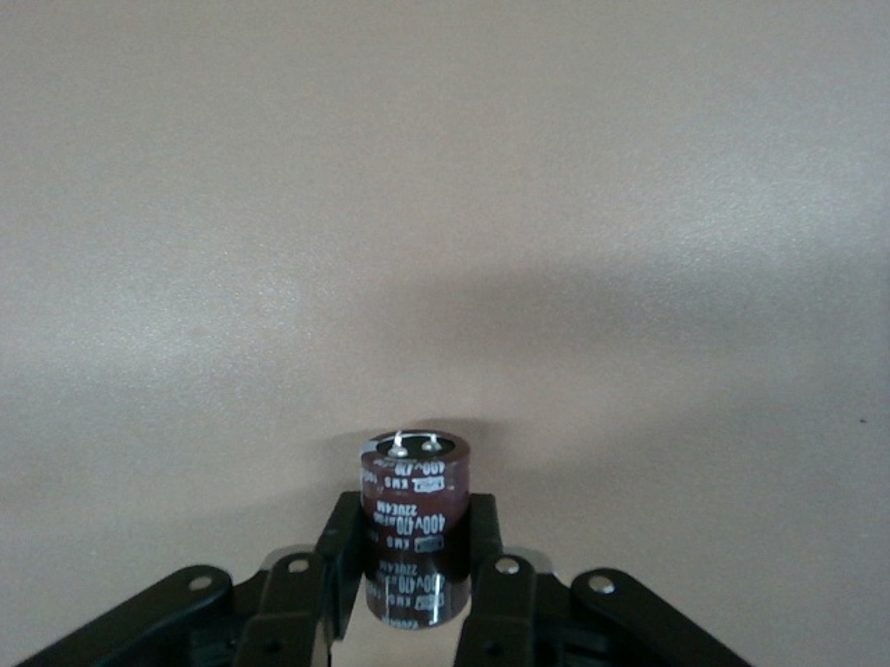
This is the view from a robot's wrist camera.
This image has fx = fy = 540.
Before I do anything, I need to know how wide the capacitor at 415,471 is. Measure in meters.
0.026 m

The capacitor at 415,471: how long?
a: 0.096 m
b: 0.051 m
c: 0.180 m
b

